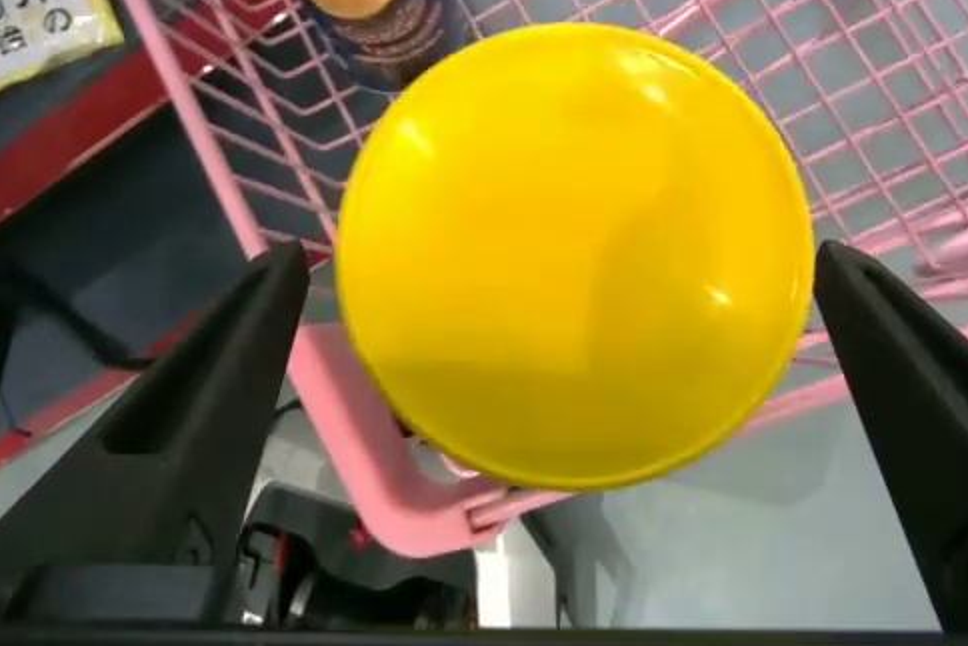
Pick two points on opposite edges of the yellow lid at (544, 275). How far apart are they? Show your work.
True size: about 7.7 cm
Edges: (378, 387), (771, 125)
Size in pixels = sqrt((771 - 378)^2 + (387 - 125)^2) = 472 px
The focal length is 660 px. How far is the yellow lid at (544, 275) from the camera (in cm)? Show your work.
Distance = focal length * true size / size in pixels = 660 * 7.7 / 472 = 10.8 cm
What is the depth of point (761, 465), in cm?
85.9
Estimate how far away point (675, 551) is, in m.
0.905
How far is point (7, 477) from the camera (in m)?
1.042
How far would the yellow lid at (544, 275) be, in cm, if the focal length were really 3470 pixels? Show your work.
Distance = focal length * true size / size in pixels = 3470 * 7.7 / 472 = 56.6 cm
